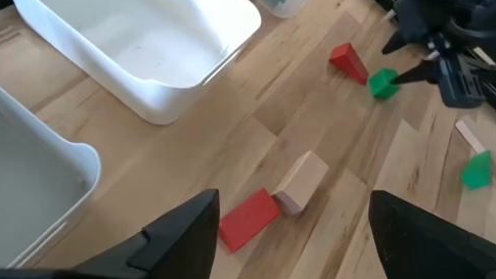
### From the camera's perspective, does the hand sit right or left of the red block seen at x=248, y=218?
right

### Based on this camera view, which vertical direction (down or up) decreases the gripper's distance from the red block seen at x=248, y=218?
down

